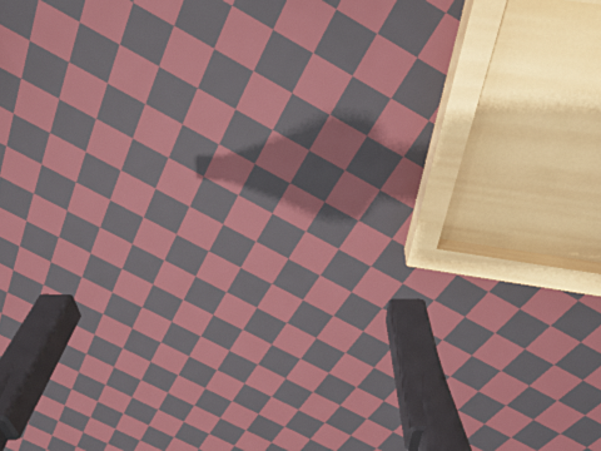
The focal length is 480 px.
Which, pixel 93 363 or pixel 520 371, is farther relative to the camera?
pixel 93 363

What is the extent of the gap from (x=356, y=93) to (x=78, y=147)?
8.9 centimetres

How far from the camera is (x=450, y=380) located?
17.9 centimetres

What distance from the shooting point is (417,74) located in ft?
0.428

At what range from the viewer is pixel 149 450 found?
221 mm

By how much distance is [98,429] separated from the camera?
21.9cm

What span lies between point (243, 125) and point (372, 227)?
0.167ft

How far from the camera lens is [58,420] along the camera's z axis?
0.220 metres

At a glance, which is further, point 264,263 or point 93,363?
point 93,363

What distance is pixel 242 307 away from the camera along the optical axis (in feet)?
0.575

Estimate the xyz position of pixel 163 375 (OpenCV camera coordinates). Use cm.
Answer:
(-5.6, 6.1, 19.7)

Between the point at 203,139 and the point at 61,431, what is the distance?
16.6cm

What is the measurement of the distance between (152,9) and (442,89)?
0.082 metres

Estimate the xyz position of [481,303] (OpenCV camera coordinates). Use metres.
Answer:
(0.060, 0.026, 0.162)

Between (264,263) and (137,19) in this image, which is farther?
(264,263)

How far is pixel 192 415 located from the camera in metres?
0.206

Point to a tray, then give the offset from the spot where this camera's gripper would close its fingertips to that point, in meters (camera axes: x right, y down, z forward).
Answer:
(564, 149), offset (0.086, -0.038, 0.027)

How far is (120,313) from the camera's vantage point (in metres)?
0.184
